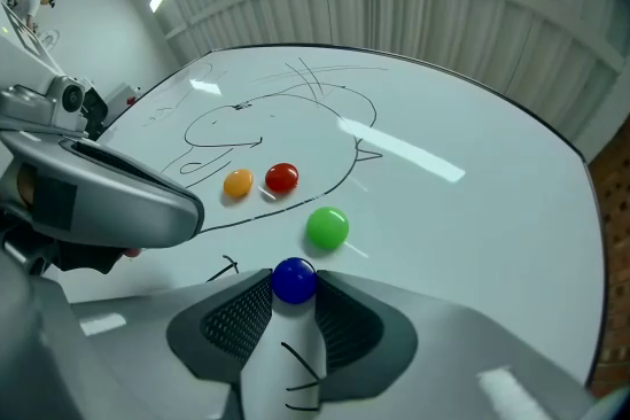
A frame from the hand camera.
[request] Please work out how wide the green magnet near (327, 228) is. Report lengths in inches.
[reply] roughly 1.1 in
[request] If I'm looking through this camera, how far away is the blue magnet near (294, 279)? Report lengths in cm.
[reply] 10.3 cm from the camera.
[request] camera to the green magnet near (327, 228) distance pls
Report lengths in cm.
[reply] Depth: 11.3 cm.
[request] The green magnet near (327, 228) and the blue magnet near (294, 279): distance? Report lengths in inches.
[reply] Just about 1.6 in.
